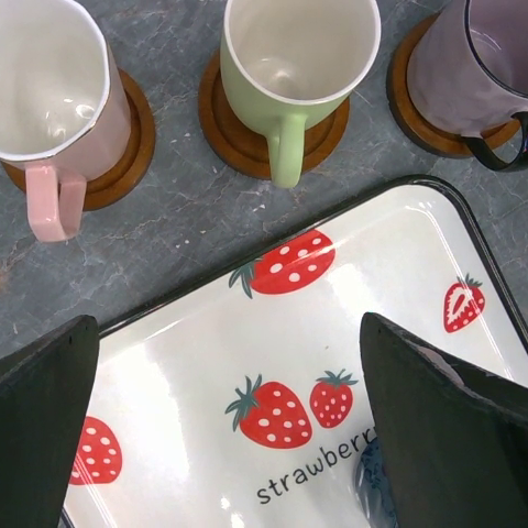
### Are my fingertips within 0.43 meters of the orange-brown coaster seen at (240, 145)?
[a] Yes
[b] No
[a] Yes

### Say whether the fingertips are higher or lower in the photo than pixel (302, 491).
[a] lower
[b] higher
[b] higher

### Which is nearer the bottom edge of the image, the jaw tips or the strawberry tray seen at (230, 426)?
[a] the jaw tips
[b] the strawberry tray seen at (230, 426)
[b] the strawberry tray seen at (230, 426)

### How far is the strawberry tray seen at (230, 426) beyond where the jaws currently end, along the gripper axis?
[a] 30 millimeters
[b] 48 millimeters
[b] 48 millimeters

